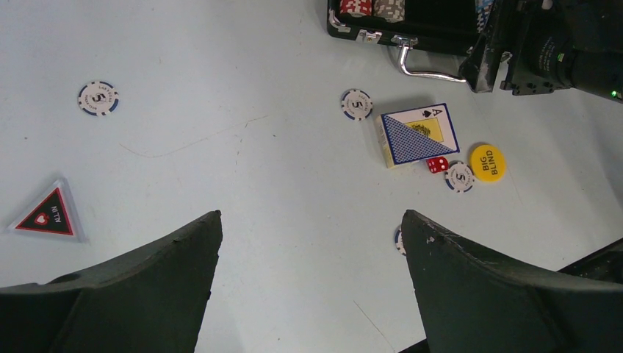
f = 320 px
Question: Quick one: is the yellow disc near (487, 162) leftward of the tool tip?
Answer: no

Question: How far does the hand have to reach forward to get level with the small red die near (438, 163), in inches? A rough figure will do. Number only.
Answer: 7

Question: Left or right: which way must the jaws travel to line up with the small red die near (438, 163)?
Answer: right

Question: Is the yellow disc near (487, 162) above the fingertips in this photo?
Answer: yes

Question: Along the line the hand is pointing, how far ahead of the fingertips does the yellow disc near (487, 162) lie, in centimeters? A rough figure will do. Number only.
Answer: 20

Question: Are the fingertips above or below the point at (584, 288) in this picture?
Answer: above

